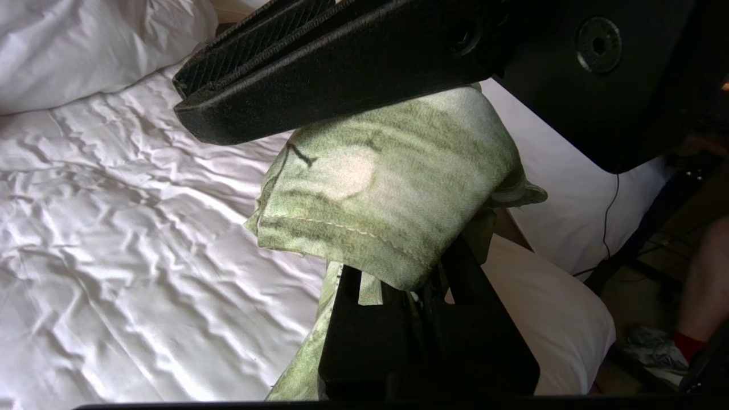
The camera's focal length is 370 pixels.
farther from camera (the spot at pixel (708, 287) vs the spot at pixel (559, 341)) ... spot at pixel (708, 287)
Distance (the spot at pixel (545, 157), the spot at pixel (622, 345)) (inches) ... 27.1
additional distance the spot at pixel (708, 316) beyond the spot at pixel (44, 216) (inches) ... 20.5
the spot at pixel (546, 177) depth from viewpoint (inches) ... 42.3
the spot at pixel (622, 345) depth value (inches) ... 46.7
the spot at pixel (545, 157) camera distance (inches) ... 41.9
